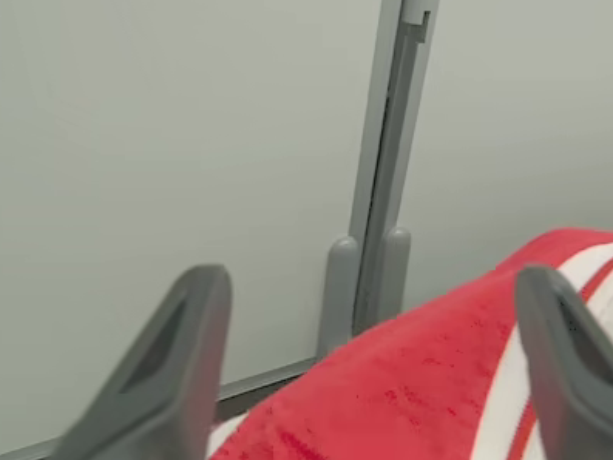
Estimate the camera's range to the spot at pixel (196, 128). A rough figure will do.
28 inches.
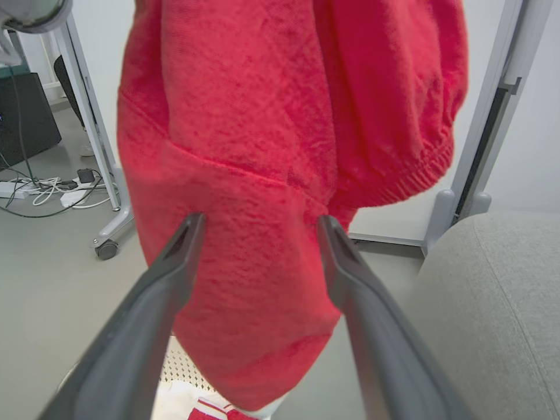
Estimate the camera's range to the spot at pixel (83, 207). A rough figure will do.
44 inches.
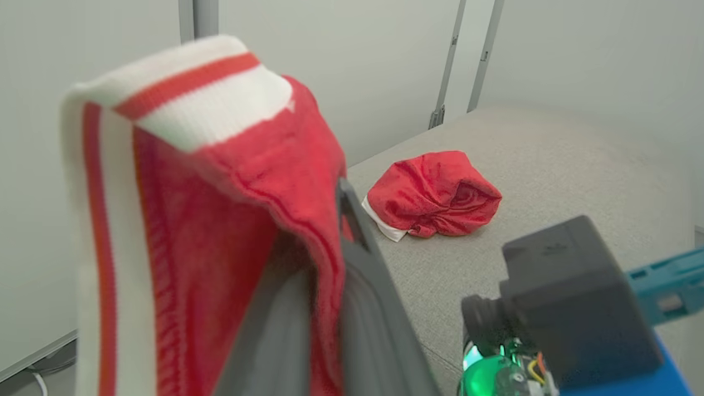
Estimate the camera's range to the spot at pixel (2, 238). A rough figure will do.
21 inches.
